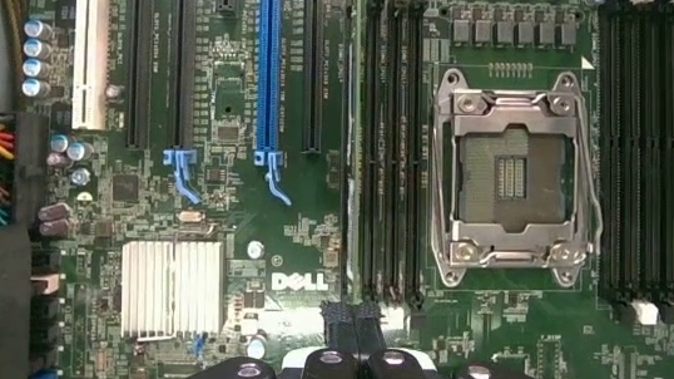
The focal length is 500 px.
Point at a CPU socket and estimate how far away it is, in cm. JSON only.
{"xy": [513, 182], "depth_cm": 23.4}
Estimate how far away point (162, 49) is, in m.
0.23
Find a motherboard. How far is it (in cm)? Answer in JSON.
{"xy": [394, 88], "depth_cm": 23.4}
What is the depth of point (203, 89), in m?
0.23
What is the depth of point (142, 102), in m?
0.23
